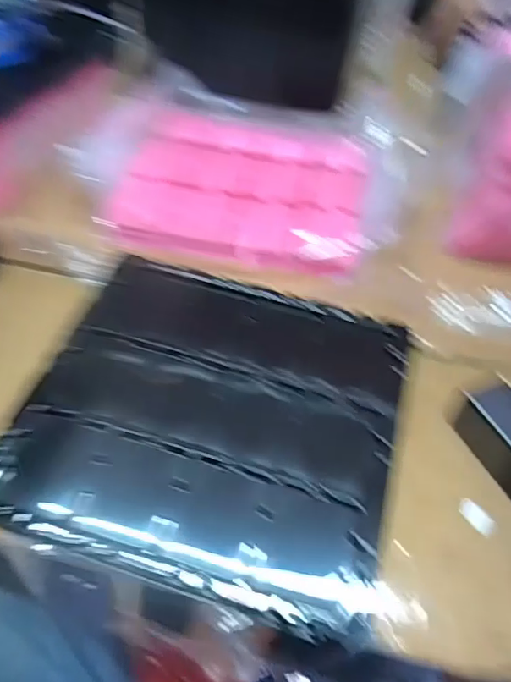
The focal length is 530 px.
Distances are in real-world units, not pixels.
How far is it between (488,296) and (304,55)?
0.719 m

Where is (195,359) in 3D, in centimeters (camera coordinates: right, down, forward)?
(-6.6, 2.0, 58.1)

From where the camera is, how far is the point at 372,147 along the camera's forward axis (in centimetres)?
65.3

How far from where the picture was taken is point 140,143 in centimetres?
71.8

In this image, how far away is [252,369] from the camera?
57.8 cm

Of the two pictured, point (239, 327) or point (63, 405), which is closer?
point (63, 405)

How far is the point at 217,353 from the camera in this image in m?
0.587

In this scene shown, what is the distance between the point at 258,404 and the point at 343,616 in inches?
8.43

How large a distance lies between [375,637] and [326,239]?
0.398m

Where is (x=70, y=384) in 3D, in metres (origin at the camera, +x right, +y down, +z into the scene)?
(-0.190, 0.045, 0.543)

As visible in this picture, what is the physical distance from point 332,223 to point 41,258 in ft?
1.163

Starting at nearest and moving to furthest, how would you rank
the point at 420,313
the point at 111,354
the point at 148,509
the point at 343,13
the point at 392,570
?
the point at 392,570, the point at 148,509, the point at 111,354, the point at 420,313, the point at 343,13

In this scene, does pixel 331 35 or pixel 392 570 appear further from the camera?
pixel 331 35

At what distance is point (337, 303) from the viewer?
2.026 feet

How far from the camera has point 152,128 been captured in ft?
2.398

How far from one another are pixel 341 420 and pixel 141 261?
0.308 meters

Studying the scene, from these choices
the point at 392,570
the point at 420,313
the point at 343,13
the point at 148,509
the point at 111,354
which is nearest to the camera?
the point at 392,570

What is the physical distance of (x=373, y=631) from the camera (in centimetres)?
41.7

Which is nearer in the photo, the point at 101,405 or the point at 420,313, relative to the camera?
the point at 101,405

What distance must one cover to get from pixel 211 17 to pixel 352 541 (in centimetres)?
103.1

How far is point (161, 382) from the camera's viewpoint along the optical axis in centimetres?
56.0

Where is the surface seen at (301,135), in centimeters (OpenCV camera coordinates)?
(6.8, -30.2, 77.6)

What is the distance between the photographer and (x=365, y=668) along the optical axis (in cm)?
51.8
